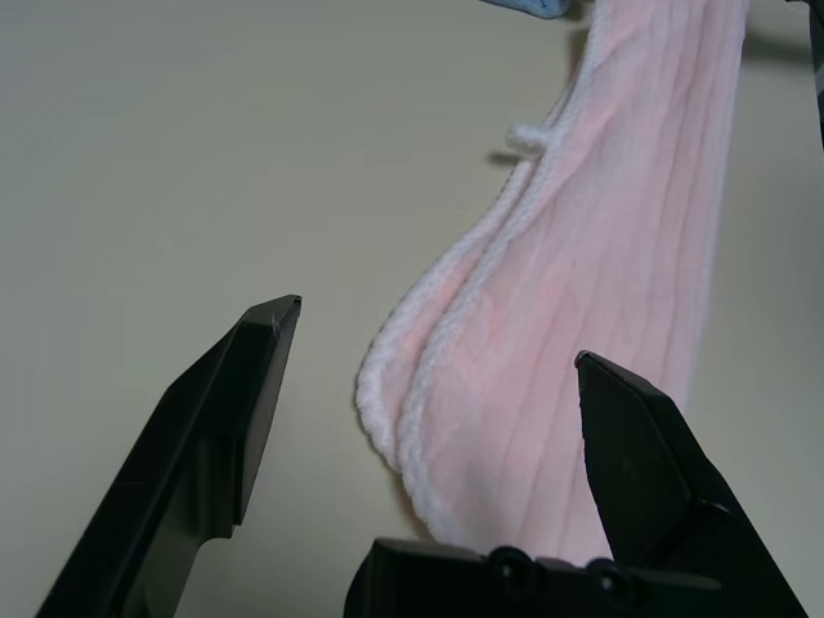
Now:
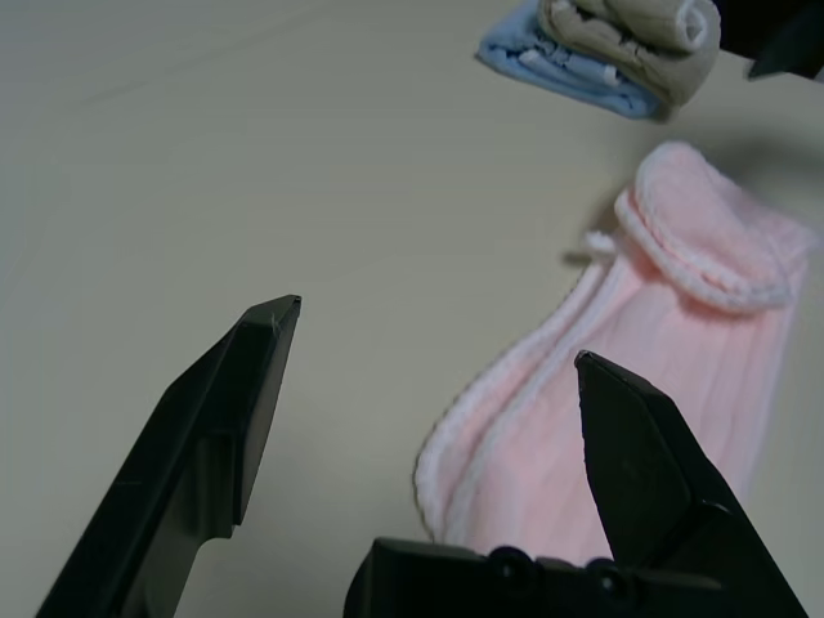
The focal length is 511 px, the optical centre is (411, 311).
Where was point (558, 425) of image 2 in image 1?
[505, 320]
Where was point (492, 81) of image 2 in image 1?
out of view
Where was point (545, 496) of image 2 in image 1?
[501, 393]
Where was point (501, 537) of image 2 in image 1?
[459, 442]
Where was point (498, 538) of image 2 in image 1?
[457, 444]
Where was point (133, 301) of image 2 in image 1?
out of view
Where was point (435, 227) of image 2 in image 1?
[350, 141]
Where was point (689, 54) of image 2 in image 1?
out of view
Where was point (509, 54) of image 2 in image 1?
out of view
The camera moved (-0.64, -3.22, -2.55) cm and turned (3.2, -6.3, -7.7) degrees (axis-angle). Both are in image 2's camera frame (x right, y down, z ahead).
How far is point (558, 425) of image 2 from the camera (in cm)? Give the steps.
In image 1: (505, 320)
Lens distortion: small
Without the rotation = (505, 320) rotated by (-3.2, 6.3, 7.7) degrees = (561, 366)
Disparity in y = 366 - 425 = -59 px
Pixels from centre = 366 - 311 = 55 px
Depth = (focal length * move down - pixels from centre * move ahead) / disparity = (511 * (-3.22) - 55 * (-2.55)) / (-59) = (-1645.42 - (-140.25)) / (-59) = -1505.17 / (-59) = 25.5 cm
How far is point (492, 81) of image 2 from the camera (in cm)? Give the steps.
In image 1: out of view, so can't triangulate
Depth: about 48.1 cm
